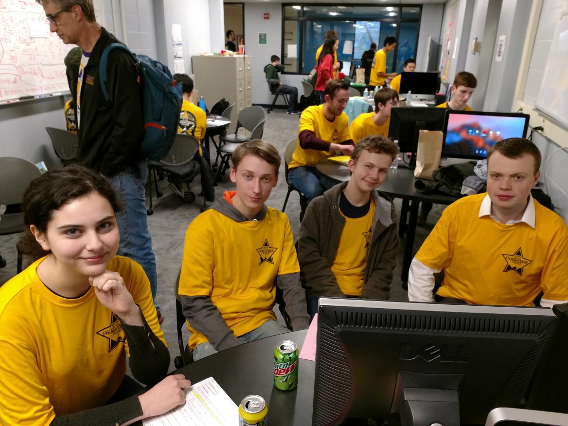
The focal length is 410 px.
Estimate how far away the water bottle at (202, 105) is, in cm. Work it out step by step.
Endpoints: (201, 97), (207, 113)
Real size ~ 22.3 cm
Size in the image = sqrt((207 - 201)**2 + (113 - 97)**2) = 17 px
Distance from the camera = focal length * real size / size in the image = 410 * 22.3 / 17 = 537.8 cm
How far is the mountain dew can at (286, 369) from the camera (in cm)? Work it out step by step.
Endpoints: (286, 340), (285, 391)
Real size ~ 12.3 cm
Size in the image = sqrt((286 - 285)**2 + (391 - 340)**2) = 51 px
Distance from the camera = focal length * real size / size in the image = 410 * 12.3 / 51 = 98.9 cm
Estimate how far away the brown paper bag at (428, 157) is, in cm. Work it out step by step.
Endpoints: (432, 130), (425, 179)
Real size ~ 31.4 cm
Size in the image = sqrt((432 - 425)**2 + (179 - 130)**2) = 49 px
Distance from the camera = focal length * real size / size in the image = 410 * 31.4 / 49 = 262.7 cm
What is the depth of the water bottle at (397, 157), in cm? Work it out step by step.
Endpoints: (398, 140), (394, 168)
Real size ~ 20.7 cm
Size in the image = sqrt((398 - 394)**2 + (168 - 140)**2) = 28 px
Distance from the camera = focal length * real size / size in the image = 410 * 20.7 / 28 = 303.1 cm
